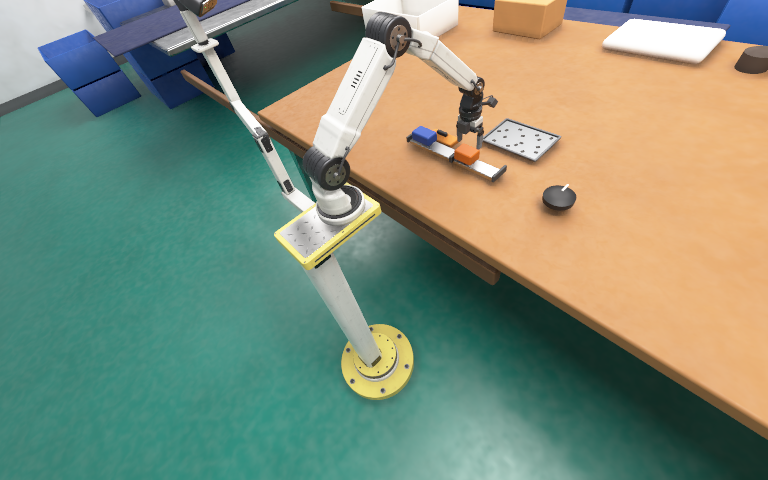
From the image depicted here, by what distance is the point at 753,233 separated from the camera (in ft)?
2.837

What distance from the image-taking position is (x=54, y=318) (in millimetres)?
2193

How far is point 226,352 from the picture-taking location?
182.6 cm

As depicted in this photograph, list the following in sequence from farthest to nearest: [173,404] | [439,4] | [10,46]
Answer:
[10,46], [439,4], [173,404]

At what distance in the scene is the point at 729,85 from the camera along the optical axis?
49.44 inches

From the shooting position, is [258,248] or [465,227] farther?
[258,248]

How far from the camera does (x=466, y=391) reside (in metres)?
1.501

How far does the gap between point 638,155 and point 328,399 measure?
1.610 metres

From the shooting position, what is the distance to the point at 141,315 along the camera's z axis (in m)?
2.087

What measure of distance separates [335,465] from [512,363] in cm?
90.8

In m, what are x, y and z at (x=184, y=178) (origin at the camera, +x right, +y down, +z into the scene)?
(-1.816, -0.560, 2.992)

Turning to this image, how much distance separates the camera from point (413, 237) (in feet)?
6.946

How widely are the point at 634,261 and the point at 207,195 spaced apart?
290.3cm

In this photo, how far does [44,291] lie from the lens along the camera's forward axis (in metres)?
2.371

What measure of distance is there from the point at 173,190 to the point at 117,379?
5.446 feet

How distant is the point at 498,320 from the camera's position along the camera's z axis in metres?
1.683

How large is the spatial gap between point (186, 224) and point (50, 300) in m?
0.998

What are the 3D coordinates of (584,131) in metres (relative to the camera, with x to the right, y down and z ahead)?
(0.749, -0.406, 1.229)

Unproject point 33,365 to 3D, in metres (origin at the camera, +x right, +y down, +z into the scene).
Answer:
(-2.117, 0.758, 1.985)

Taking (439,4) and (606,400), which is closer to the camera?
(606,400)

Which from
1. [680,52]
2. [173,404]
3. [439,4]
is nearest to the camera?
[680,52]

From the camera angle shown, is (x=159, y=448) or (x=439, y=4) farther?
(x=439, y=4)

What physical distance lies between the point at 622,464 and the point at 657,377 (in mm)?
407
